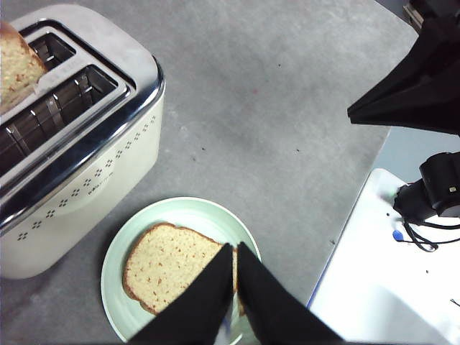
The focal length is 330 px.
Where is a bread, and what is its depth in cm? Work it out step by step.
Position in the image: (169, 255)
Opposite edges: (133, 298), (191, 229)
Apparent size = sqrt((191 - 133)^2 + (298 - 229)^2) = 90 px
Real size ≈ 11.2 cm
Distance = focal length * real size / apparent size = 330 * 11.2 / 90 = 41.1 cm
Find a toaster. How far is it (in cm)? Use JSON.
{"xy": [80, 140], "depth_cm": 28.2}
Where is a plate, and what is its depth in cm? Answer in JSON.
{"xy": [200, 215], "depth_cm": 47.1}
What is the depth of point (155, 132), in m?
0.385
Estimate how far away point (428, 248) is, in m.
0.546
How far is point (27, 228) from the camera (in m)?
0.269
